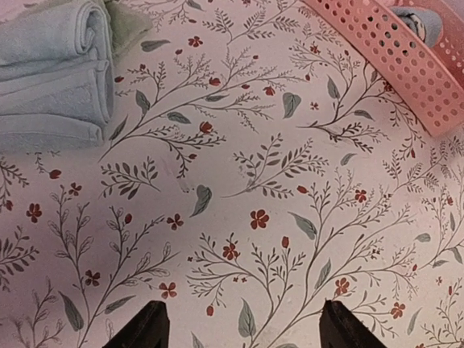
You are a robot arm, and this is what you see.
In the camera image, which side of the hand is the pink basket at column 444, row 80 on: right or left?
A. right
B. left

A. right

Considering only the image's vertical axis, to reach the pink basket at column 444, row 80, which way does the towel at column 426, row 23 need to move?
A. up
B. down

B. down

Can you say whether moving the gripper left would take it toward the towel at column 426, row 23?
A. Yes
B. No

B. No

